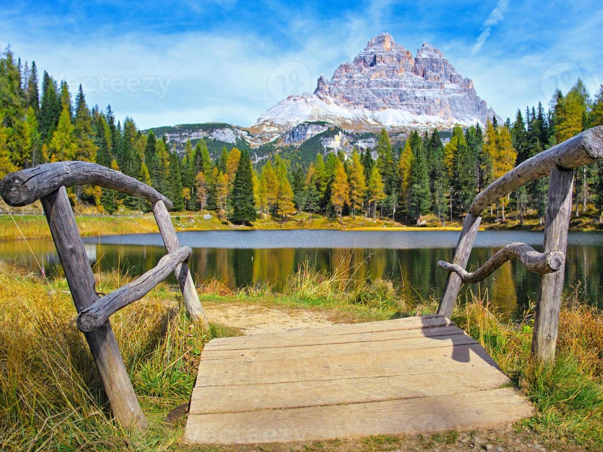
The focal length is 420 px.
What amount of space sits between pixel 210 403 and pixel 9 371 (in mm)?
1355

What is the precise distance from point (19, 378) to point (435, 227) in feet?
188

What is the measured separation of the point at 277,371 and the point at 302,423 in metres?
0.71

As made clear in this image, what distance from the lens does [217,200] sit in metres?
75.2

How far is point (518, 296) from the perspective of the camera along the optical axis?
1258 centimetres

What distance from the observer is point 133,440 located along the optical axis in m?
2.78

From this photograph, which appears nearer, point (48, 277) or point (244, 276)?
point (48, 277)

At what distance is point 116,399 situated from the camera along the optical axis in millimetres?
2822

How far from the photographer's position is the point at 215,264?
21.4 m

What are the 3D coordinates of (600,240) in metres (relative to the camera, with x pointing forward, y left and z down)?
(28.02, -20.81, 1.00)

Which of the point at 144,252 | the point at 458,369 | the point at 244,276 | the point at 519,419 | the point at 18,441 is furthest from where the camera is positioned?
the point at 144,252

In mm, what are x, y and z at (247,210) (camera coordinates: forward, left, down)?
(63142, 7949, -2321)

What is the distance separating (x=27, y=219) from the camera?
3710 cm

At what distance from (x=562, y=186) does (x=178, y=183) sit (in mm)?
75206

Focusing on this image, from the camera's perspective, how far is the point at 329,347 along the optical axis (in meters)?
4.17

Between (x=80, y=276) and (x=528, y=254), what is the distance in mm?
3246

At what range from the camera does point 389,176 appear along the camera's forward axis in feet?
225

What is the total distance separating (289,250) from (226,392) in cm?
2414

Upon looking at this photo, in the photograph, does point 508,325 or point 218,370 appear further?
point 508,325

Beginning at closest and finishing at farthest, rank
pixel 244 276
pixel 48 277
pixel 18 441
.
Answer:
1. pixel 18 441
2. pixel 48 277
3. pixel 244 276

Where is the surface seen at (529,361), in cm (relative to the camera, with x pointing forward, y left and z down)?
(359, -200, 119)

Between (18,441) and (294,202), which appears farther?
(294,202)

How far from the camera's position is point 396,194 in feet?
216
